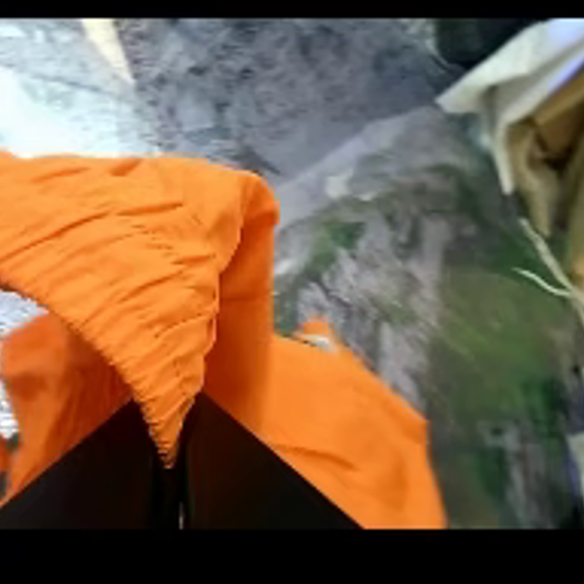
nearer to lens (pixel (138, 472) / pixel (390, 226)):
pixel (138, 472)
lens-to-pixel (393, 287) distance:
61.8 cm
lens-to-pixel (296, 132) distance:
60.0 cm
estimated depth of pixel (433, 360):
62.2 cm
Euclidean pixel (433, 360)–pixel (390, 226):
12.1 cm
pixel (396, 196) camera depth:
65.9 cm
